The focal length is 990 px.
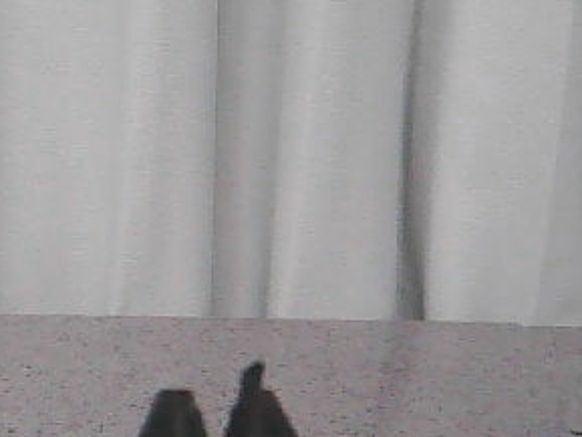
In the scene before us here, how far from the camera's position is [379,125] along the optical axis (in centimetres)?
66.1

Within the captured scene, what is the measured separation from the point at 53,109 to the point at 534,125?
31.9 centimetres

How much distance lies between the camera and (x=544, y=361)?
2.154 ft

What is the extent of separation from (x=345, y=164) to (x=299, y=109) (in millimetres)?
51

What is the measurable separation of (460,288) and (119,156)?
26.0cm

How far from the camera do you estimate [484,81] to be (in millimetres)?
669

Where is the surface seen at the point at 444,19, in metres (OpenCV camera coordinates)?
(0.102, -0.133, 0.668)

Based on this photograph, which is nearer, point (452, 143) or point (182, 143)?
point (182, 143)

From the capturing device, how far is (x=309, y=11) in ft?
2.022

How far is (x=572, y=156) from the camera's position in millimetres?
690

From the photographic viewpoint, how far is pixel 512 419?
1.854ft

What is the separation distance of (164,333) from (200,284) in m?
0.048

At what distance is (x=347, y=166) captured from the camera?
0.659m

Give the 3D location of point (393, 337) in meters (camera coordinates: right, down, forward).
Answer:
(0.067, 0.078, 0.667)

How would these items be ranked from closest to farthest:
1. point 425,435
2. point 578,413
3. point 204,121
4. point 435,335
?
point 425,435
point 578,413
point 204,121
point 435,335

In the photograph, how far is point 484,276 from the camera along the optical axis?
0.710 meters

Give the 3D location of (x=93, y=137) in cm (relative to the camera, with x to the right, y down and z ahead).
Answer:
(-12.5, -5.1, 61.9)

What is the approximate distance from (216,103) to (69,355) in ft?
0.598

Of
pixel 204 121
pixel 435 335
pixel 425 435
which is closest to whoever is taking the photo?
pixel 425 435

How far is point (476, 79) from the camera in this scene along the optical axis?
670 millimetres

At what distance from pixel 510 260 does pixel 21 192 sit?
33.9cm

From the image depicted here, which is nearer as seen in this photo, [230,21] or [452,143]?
[230,21]
